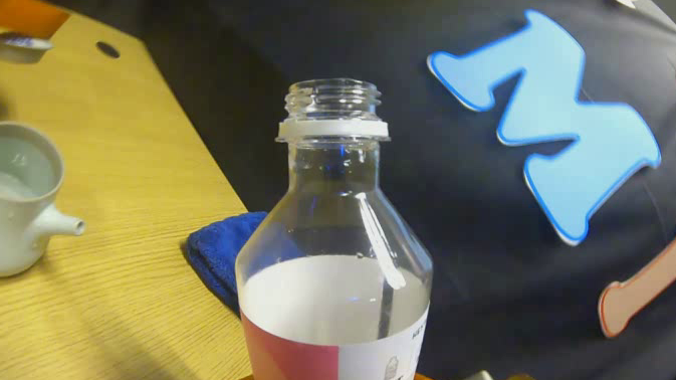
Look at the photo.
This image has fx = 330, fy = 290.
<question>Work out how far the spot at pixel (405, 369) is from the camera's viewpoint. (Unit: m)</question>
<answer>The spot at pixel (405, 369) sits about 0.076 meters away.</answer>
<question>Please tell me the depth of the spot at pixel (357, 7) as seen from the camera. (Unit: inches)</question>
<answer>The depth is 18.0 inches.</answer>
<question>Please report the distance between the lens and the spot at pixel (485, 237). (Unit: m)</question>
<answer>0.418 meters, roughly.</answer>
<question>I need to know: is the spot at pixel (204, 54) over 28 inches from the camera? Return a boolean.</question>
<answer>False</answer>
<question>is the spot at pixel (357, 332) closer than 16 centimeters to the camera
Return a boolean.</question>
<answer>True</answer>
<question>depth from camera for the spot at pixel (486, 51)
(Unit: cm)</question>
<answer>The depth is 42.2 centimeters.</answer>
